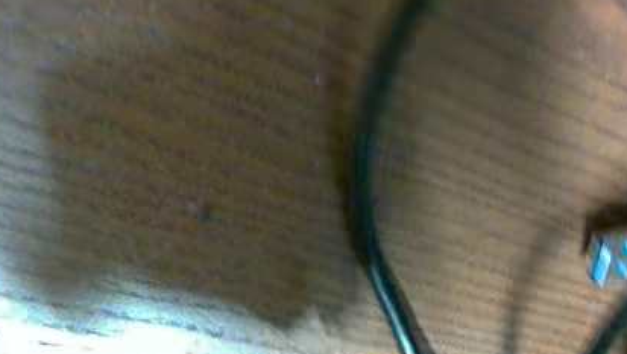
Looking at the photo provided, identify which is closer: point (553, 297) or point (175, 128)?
point (175, 128)

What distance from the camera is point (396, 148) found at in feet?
0.331

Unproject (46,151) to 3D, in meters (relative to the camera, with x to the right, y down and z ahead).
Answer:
(-0.045, -0.004, 0.084)

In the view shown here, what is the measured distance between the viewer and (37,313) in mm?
90

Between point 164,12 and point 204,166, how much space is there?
0.027 meters

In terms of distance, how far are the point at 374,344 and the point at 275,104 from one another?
0.197 ft

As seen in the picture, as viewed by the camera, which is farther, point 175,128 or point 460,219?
point 460,219

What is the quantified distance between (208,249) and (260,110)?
0.029 metres

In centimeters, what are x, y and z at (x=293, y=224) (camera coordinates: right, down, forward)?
(-0.4, 1.0, 9.9)

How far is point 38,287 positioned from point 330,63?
6.7cm

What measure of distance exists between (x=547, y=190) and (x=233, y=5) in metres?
0.081

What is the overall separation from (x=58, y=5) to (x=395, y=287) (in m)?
0.084

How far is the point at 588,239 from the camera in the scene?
122mm

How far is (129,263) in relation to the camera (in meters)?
0.092

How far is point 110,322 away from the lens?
0.308 ft

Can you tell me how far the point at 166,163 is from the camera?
89 mm

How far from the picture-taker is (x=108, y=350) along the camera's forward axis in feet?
0.313

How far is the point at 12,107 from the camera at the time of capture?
0.264 ft

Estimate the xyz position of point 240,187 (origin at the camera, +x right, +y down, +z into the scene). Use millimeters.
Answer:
(-14, 2, 94)

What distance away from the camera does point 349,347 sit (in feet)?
0.363
